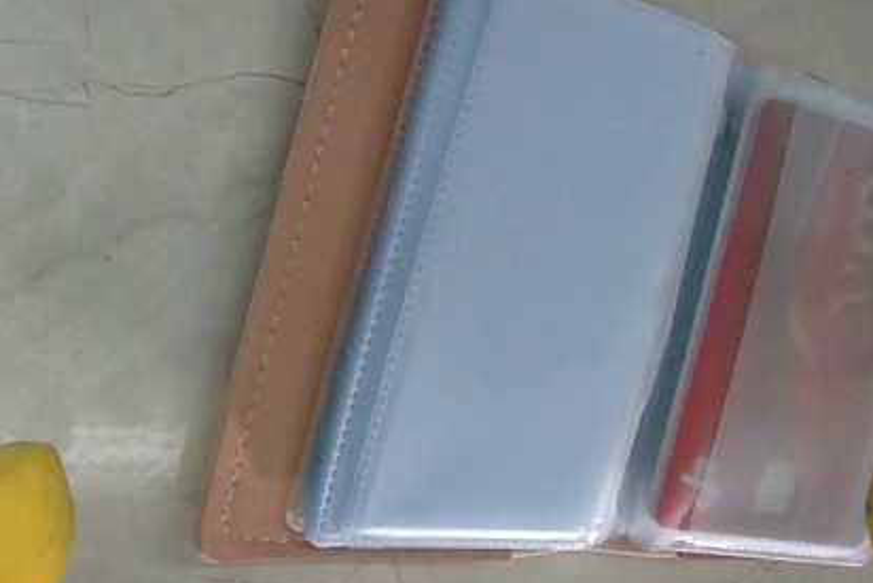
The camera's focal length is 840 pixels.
[request] Relative to the gripper in the camera image, which side does the red VIP card at column 833, row 253 leave unoccupied, right or left?
1) right 2) left
[reply] 2) left
[request] If the camera were rotated 180 degrees about its viewing axis, would the red VIP card at column 833, row 253 appear to the left of the gripper?
1) no 2) yes
[reply] 2) yes
